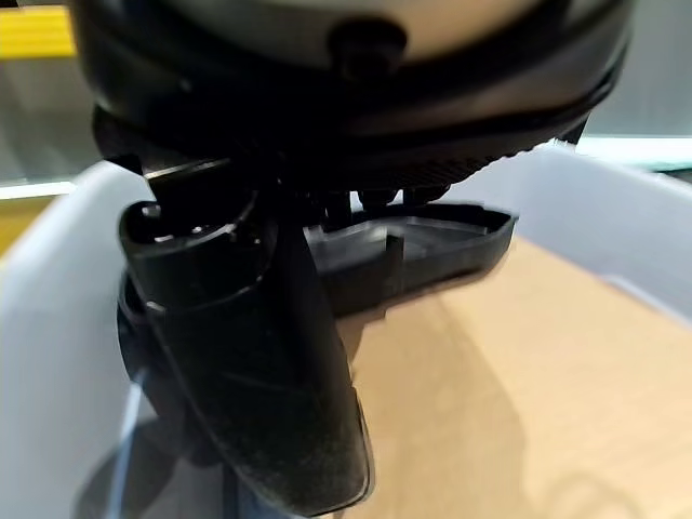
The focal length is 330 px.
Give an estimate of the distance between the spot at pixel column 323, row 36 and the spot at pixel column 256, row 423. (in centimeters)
7cm
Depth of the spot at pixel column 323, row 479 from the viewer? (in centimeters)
7cm
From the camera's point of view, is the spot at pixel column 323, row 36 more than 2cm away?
yes
